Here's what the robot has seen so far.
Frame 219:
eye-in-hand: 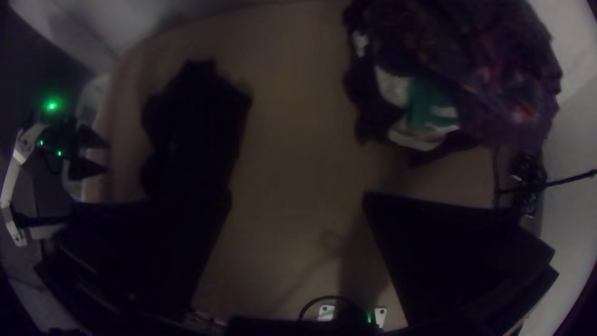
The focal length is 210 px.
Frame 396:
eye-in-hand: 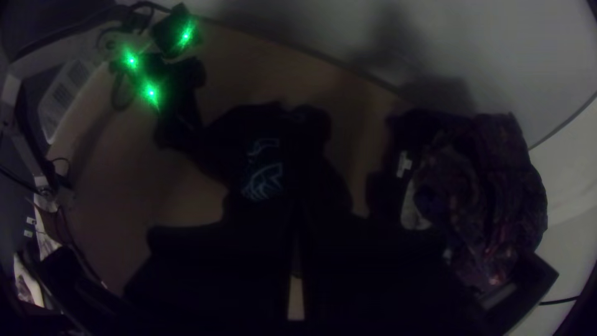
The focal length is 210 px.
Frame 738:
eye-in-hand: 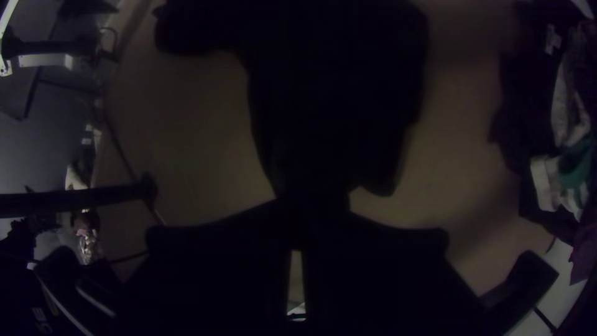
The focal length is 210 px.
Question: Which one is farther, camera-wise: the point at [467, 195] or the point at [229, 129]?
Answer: The point at [229, 129] is the farther one.

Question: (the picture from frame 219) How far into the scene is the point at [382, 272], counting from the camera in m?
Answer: About 0.282 meters.

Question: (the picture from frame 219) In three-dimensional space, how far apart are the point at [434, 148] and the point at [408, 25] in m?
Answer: Close to 0.179 meters.

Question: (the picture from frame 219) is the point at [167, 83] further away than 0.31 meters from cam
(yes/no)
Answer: yes

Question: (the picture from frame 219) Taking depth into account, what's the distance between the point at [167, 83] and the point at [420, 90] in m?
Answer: The distance is about 0.576 meters.

